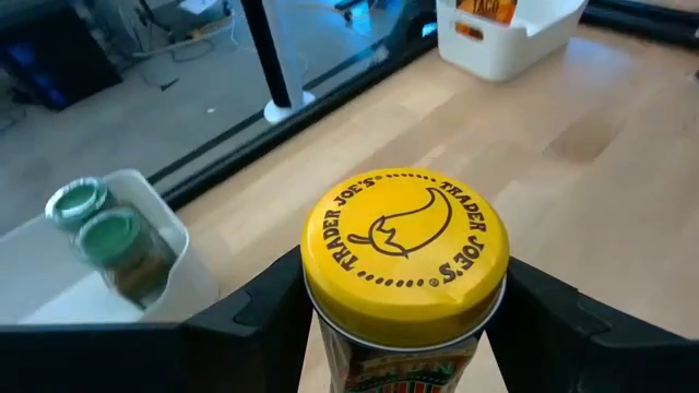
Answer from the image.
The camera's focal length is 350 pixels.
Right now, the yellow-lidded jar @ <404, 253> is 3 cm from the gripper tips.
